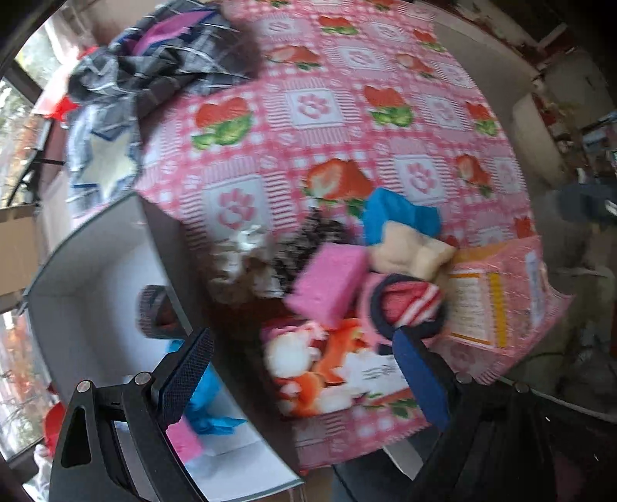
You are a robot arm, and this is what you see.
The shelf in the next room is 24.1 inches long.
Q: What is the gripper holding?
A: nothing clearly visible
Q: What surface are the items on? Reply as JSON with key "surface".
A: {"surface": "table with a patterned tablecloth"}
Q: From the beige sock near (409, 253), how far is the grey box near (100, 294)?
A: 341 millimeters.
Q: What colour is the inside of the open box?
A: white or light grey
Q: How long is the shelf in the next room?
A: 24.1 inches
